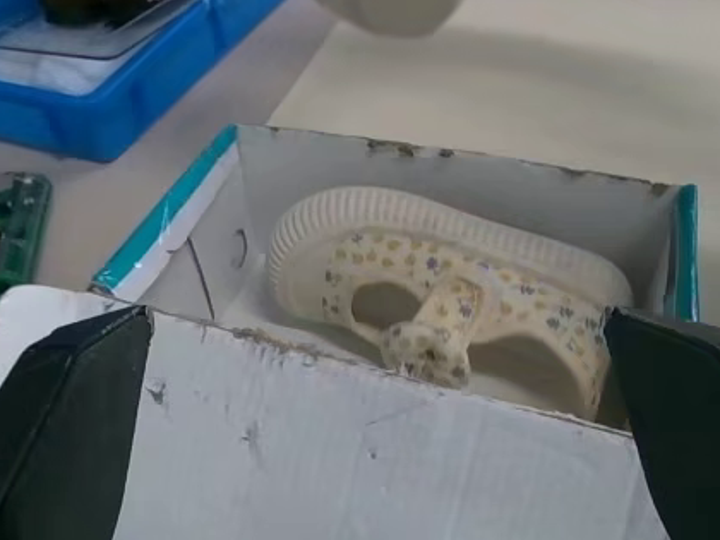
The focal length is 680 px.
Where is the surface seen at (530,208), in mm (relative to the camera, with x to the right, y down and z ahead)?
(76, -27, 309)

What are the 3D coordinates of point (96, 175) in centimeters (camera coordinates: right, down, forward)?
(-18.2, -6.5, 46.1)

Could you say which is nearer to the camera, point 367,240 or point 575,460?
point 575,460

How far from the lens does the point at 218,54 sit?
0.57m

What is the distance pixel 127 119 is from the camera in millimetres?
471

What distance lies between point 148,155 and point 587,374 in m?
0.34

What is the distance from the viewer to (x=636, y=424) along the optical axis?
9.3 centimetres

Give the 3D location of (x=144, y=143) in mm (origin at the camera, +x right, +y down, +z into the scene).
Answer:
(-157, -92, 488)

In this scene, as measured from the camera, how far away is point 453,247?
0.29 meters

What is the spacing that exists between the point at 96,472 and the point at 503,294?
221mm

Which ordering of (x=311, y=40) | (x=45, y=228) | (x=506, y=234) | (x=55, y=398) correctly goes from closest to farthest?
(x=55, y=398) → (x=506, y=234) → (x=45, y=228) → (x=311, y=40)

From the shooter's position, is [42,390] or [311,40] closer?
[42,390]

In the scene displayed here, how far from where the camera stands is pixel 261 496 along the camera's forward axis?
0.722 feet

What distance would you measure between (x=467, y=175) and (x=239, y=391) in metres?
0.15

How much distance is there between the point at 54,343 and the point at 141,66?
1.418 ft

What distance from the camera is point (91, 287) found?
0.840ft

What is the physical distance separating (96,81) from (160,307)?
294 mm

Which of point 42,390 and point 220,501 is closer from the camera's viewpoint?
point 42,390

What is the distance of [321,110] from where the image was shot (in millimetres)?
503

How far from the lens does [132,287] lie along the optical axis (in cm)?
26.6

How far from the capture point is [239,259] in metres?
0.34

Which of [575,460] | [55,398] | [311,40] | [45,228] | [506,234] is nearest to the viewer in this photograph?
[55,398]
